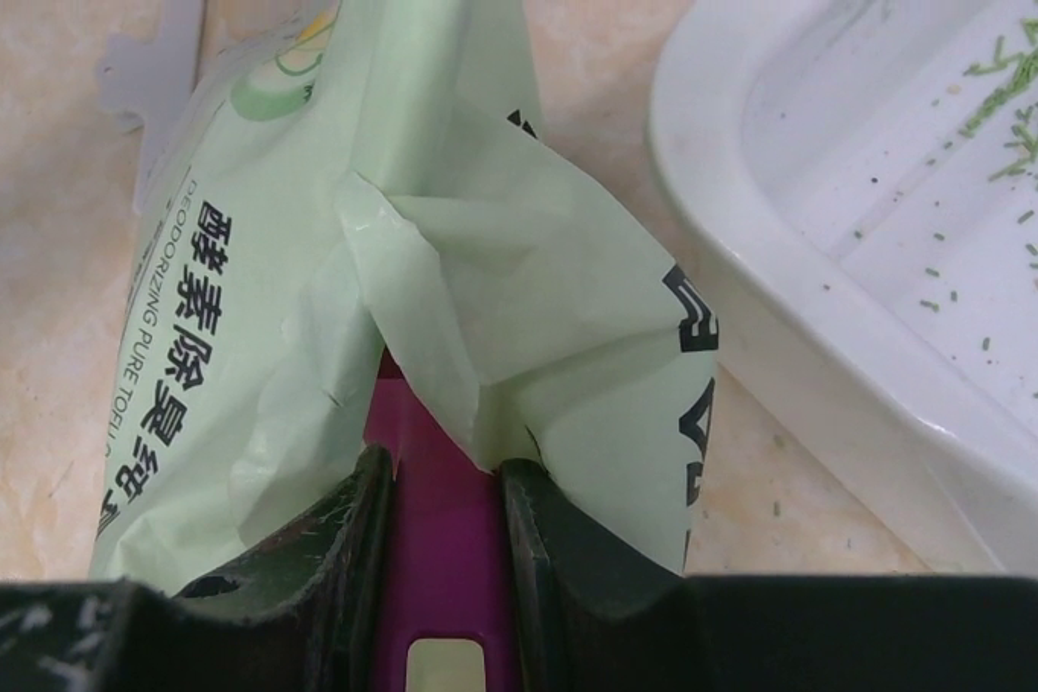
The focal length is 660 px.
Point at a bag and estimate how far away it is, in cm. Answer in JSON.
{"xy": [370, 216], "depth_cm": 8.9}
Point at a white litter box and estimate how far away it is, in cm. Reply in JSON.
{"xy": [850, 216], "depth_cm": 28.1}
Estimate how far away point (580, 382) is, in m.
0.113
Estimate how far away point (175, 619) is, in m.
0.037
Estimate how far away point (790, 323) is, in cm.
13.8
